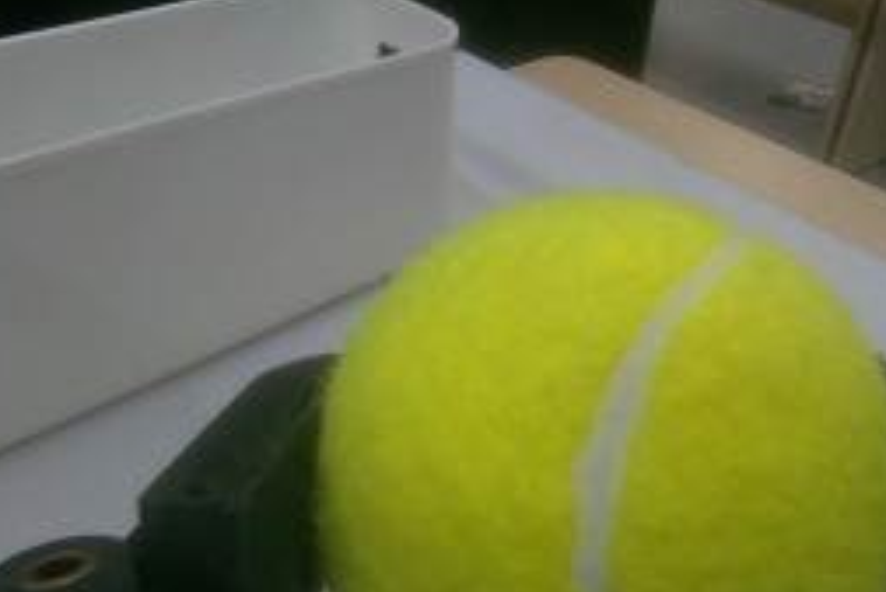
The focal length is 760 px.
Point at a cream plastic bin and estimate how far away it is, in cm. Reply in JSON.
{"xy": [89, 194], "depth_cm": 21.6}
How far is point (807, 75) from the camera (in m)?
2.159
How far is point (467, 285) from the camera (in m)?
0.073
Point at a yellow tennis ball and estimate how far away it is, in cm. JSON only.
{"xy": [614, 509], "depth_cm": 6.5}
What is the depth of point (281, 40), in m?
0.323
